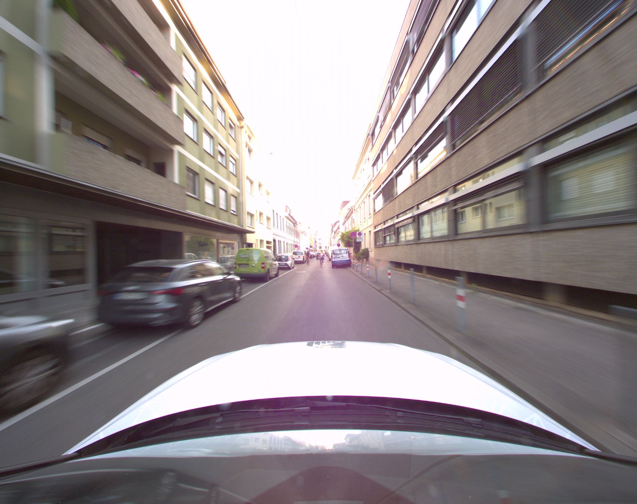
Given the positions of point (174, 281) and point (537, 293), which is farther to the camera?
point (537, 293)

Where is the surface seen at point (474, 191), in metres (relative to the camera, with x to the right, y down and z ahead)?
(4.60, -1.77, 7.24)

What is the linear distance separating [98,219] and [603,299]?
1231cm

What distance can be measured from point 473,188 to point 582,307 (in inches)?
155

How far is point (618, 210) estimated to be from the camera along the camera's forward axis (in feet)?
12.6

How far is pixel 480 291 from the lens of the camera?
7308 millimetres

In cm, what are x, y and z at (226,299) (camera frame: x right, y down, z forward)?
(-277, 137, 683)

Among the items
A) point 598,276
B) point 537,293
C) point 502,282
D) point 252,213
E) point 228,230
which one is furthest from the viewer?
point 252,213

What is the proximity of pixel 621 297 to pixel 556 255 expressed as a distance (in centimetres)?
108

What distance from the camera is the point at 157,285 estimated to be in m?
4.54

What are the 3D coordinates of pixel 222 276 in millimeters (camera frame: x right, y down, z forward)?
(-2792, 699, 6608)

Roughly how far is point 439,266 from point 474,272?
176 cm

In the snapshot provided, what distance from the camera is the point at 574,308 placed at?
4.87 metres

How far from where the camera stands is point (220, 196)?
15.8 m

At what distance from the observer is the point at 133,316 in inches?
170

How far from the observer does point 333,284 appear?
10.8m

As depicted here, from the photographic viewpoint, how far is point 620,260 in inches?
149

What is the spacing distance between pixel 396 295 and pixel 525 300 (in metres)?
3.18

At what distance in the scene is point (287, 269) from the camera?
2196 cm

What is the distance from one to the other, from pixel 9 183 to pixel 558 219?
1155 centimetres

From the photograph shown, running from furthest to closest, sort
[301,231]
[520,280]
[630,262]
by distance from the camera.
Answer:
[301,231] → [520,280] → [630,262]

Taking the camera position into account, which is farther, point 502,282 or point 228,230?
point 228,230
